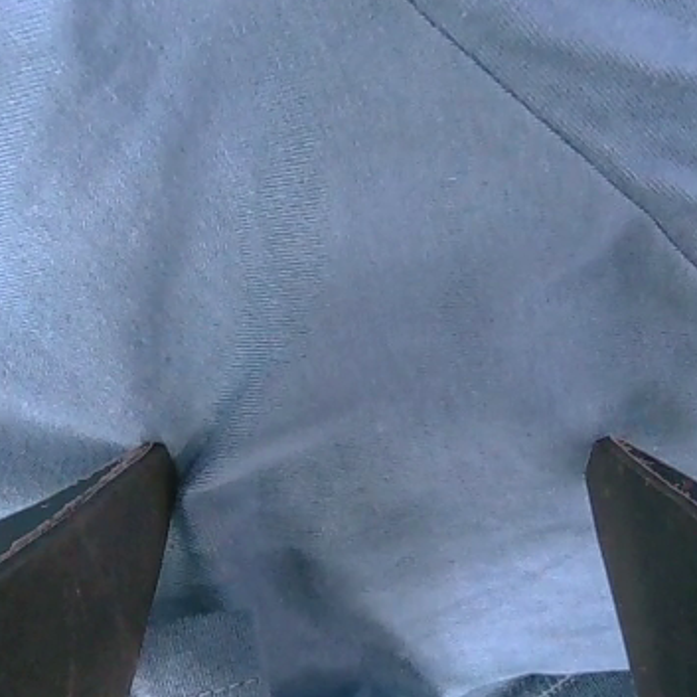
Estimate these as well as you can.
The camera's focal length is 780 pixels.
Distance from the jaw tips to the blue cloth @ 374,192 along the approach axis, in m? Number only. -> 0.02
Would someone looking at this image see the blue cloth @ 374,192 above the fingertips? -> yes
